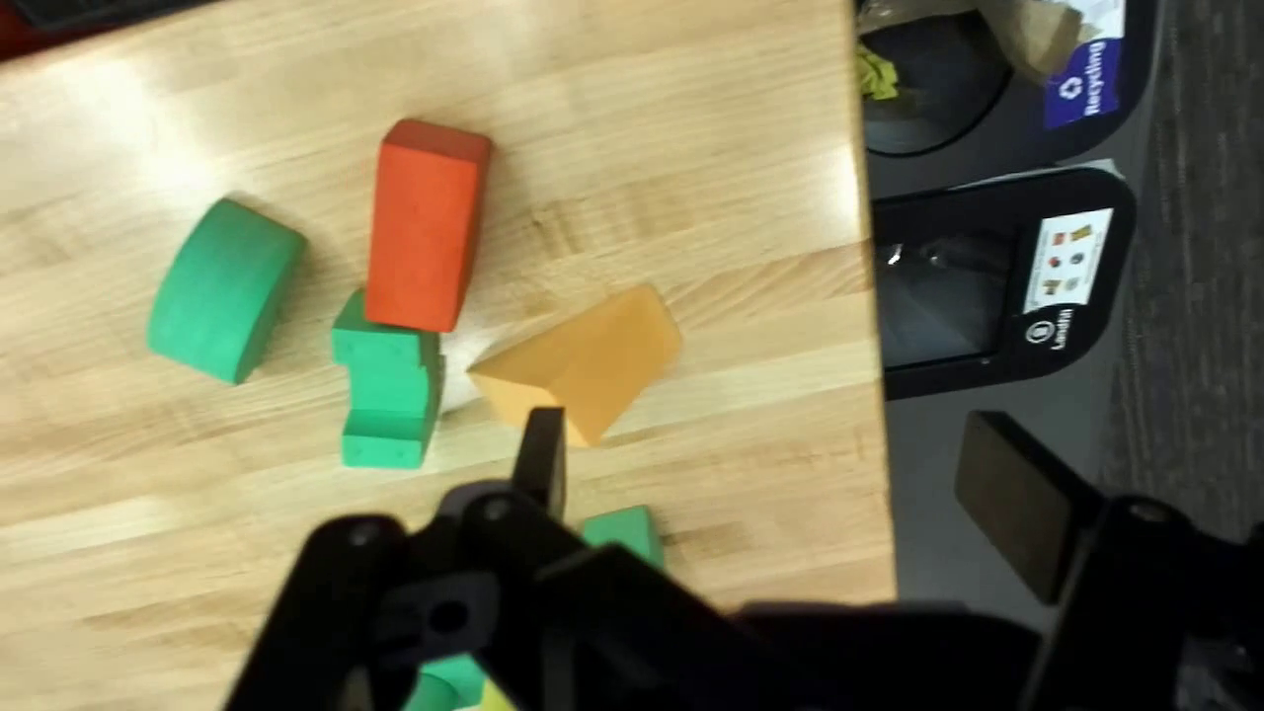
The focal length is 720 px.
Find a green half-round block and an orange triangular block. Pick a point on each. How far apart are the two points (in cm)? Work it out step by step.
Green half-round block: at (221, 292), depth ≈ 29.3 cm
Orange triangular block: at (581, 366), depth ≈ 31.3 cm
Offset across the image ≈ 14.7 cm
Depth offset = 31.3 - 29.3 = 2.0 cm
Straight-line distance = √(offset across the image² + depth offset²) = √(14.7² + 2.0²) = 14.8 cm
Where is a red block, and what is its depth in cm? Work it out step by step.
Pixel: (432, 159)
Edges: (409, 327), (439, 127)
Span in pixels = √((439 - 409)² + (327 - 127)²) = 202 px
Real span ≈ 8.1 cm
Distance from the camera = focal length · real span / span in pixels = 720 · 8.1 / 202 = 28.9 cm
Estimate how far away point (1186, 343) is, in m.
1.522
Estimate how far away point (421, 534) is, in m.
0.115
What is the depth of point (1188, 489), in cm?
174.8
